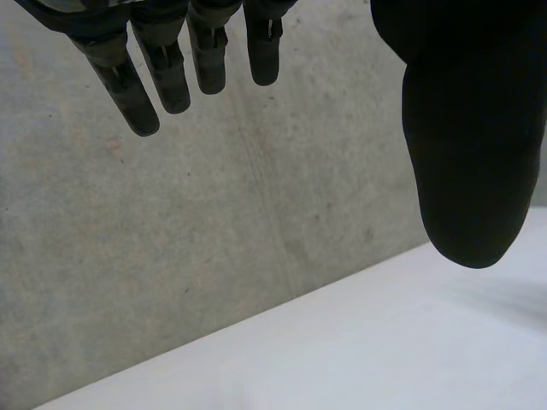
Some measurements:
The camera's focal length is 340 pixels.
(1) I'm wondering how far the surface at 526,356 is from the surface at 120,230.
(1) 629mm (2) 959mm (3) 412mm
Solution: (1)
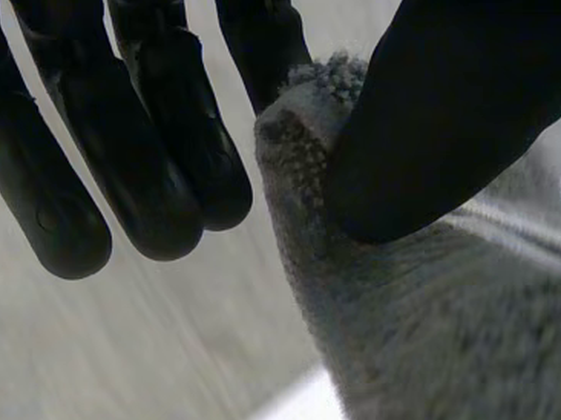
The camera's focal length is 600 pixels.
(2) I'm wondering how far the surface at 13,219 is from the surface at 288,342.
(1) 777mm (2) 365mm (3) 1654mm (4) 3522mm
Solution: (2)
